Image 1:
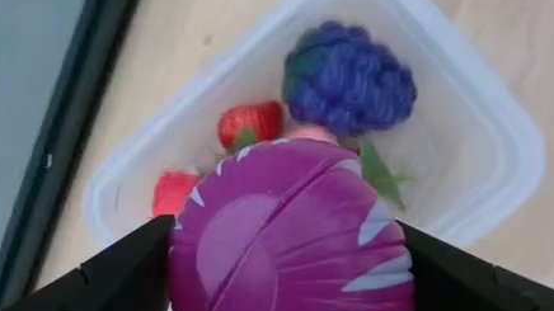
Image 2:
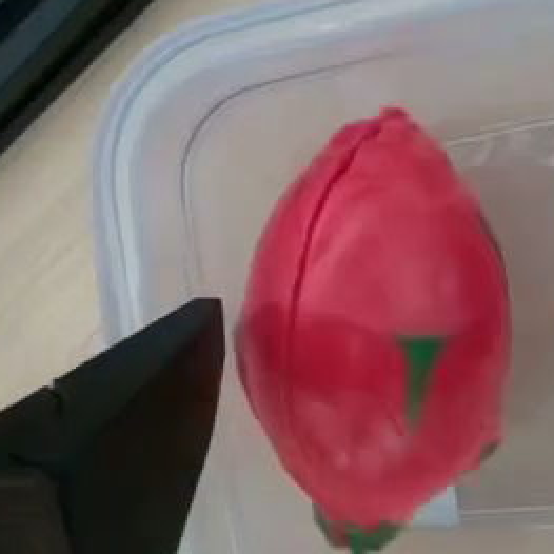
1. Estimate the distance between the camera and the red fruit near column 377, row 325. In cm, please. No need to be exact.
10 centimeters.
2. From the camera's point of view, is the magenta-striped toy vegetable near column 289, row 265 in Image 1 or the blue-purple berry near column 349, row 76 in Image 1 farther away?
The blue-purple berry.
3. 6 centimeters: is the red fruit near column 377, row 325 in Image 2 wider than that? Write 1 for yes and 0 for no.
0
